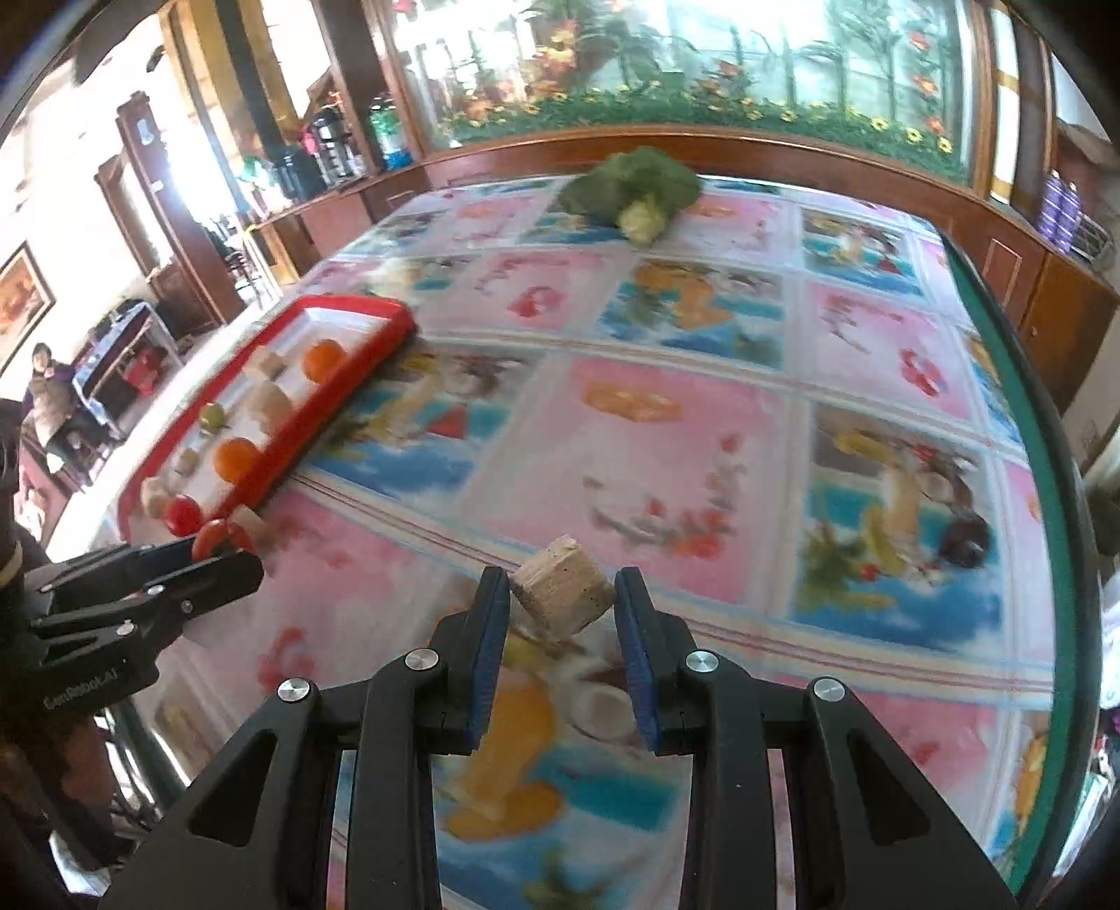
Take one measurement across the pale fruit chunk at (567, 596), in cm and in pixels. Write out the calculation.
Physical size ≈ 2.4 cm
Endpoints: (535, 554), (589, 623)
Size in pixels = √((589 - 535)² + (623 - 554)²) = 88 px
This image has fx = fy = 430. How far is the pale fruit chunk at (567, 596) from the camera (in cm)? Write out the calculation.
Distance from the camera = focal length × physical size / size in pixels = 430 × 2.4 / 88 = 11.7 cm
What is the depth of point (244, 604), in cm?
19.0
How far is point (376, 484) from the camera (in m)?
0.226
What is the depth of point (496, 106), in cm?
97.7
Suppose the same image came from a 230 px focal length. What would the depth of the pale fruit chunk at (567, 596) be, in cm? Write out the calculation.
Distance from the camera = focal length × physical size / size in pixels = 230 × 2.4 / 88 = 6.3 cm
